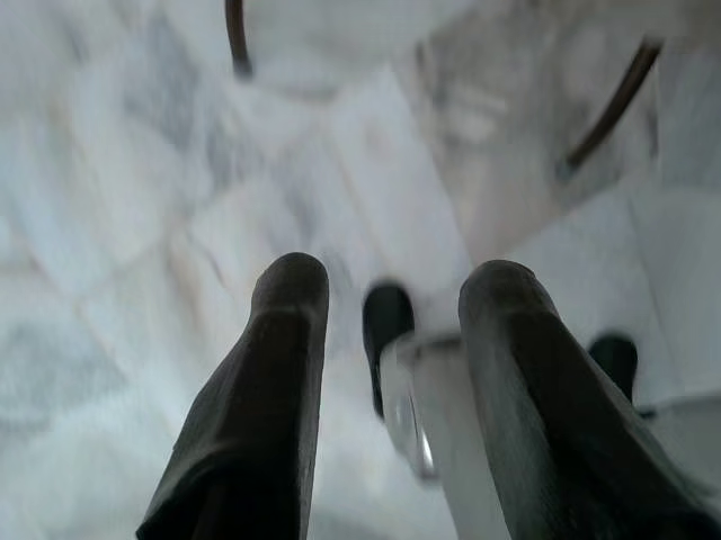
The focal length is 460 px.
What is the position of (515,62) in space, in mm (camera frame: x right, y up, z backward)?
(211, 289, -620)

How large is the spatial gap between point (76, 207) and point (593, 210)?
2.395ft

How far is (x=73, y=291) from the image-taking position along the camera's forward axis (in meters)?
0.648

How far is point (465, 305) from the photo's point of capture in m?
0.102

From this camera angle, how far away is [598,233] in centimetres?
62.3

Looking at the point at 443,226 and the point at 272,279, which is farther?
the point at 443,226

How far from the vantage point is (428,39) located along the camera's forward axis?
0.622m

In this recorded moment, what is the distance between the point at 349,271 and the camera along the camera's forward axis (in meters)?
0.637

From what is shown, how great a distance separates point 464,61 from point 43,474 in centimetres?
84.8

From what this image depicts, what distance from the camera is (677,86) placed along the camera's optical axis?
0.612 metres

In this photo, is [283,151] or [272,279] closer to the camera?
[272,279]

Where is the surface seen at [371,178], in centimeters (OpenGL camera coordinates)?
(1.1, 13.0, -63.1)

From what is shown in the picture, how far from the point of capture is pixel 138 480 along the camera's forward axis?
0.655 m

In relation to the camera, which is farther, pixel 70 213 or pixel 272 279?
pixel 70 213

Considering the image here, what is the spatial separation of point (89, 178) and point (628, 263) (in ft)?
2.521

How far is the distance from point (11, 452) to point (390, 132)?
720 mm

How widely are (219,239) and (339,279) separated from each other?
0.590 feet

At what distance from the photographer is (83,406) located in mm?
654

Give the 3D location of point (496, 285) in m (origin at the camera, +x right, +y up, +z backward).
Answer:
(0.028, -0.003, -0.094)

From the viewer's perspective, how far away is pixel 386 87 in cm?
62.5

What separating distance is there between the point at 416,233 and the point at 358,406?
0.847 ft
